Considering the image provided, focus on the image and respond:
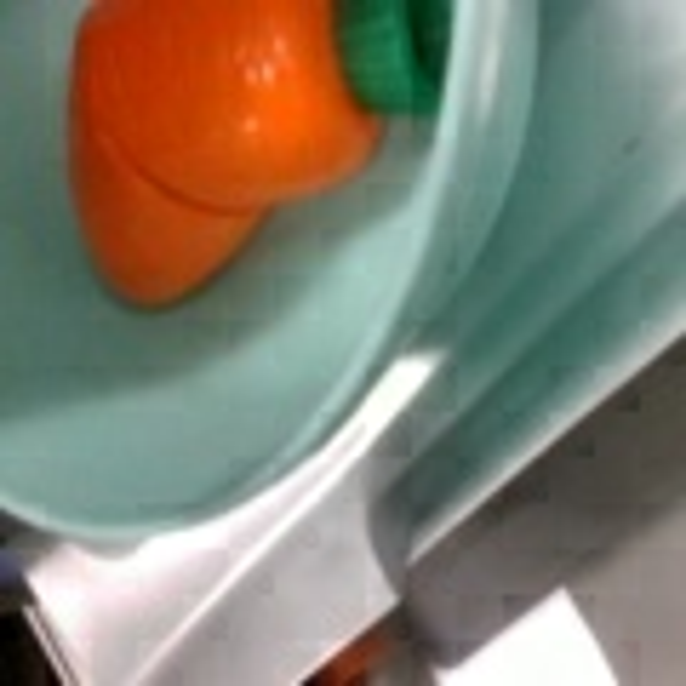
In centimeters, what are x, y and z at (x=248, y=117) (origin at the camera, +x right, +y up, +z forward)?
(-1.6, 3.3, 11.3)

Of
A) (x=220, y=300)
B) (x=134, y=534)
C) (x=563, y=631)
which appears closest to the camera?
(x=134, y=534)

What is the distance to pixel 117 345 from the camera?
153mm

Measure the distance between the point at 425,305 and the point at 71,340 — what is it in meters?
0.084

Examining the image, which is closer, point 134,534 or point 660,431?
point 134,534

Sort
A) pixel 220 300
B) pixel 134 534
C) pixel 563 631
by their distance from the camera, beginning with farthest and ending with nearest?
pixel 563 631 > pixel 220 300 > pixel 134 534

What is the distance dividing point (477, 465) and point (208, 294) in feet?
0.195

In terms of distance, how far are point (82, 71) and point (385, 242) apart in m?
0.049

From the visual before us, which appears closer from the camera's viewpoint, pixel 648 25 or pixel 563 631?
pixel 648 25

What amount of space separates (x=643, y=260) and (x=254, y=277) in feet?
0.222

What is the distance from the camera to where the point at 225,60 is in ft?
0.366

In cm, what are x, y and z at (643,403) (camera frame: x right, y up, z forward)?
(6.2, -0.7, 19.8)

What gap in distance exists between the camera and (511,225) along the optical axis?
0.129m

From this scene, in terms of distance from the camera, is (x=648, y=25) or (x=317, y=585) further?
(x=317, y=585)

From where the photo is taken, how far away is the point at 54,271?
0.514ft

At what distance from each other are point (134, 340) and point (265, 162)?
5.2cm

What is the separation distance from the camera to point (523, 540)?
0.220m

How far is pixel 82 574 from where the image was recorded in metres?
0.203

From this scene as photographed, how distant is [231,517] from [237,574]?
0.45 inches

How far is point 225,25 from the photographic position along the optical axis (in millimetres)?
111

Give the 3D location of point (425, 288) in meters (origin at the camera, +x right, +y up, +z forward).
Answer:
(0.006, 0.008, 0.087)

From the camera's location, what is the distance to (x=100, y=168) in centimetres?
12.6

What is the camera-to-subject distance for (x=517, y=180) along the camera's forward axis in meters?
0.127
